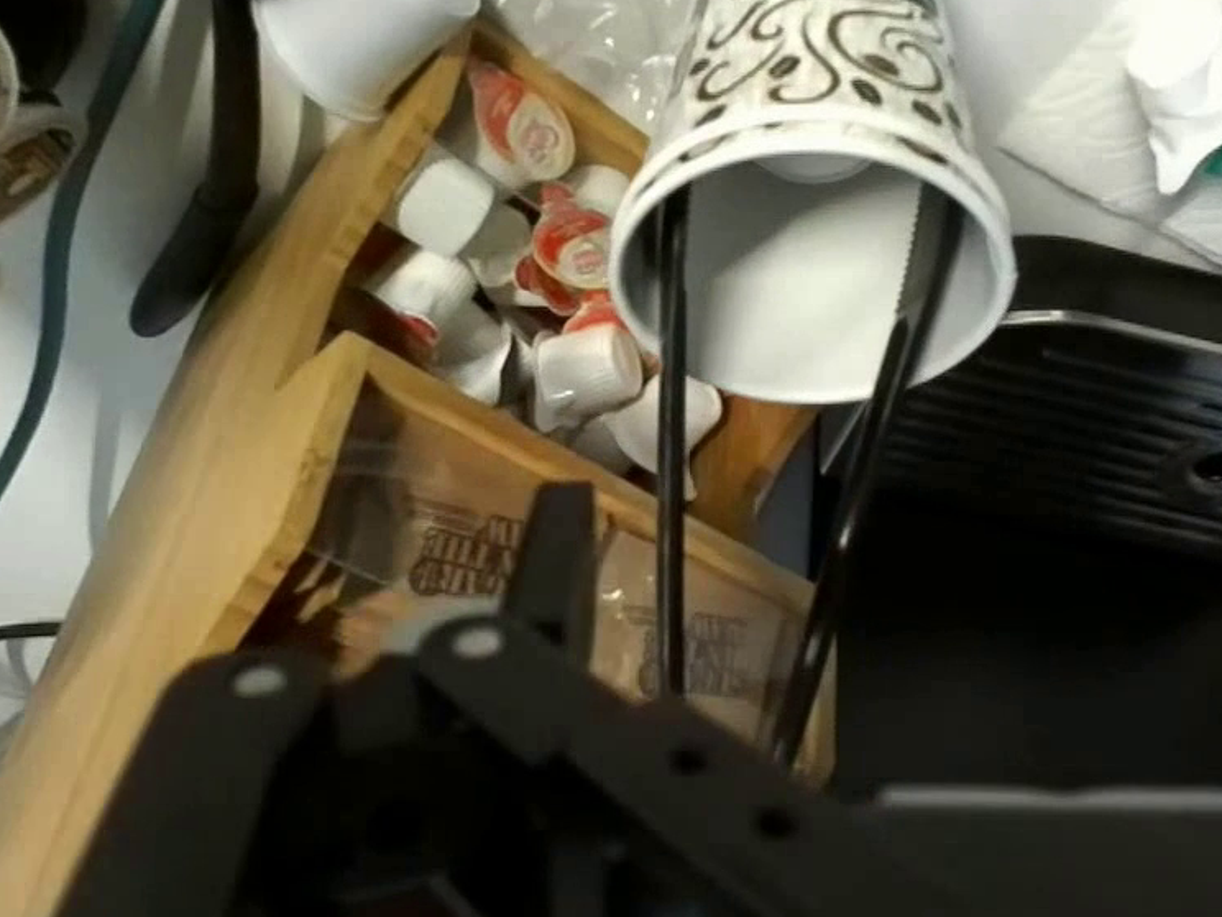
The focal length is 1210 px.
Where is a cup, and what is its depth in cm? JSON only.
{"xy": [817, 86], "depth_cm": 24.6}
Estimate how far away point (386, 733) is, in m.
0.111
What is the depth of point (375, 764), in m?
0.111
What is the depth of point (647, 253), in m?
0.277
